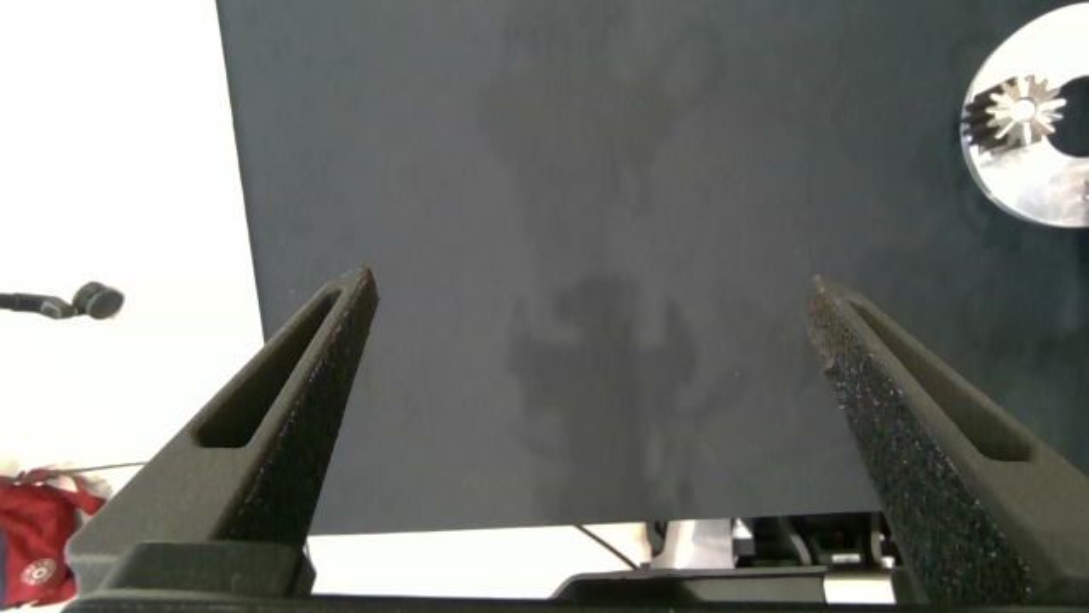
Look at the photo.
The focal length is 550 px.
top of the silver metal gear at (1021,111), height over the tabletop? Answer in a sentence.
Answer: The top of the silver metal gear at (1021,111) is 2.7 centimetres above the tabletop.
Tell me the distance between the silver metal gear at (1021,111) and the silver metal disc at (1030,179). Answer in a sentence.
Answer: The silver metal gear at (1021,111) and the silver metal disc at (1030,179) are 4.9 centimetres apart.
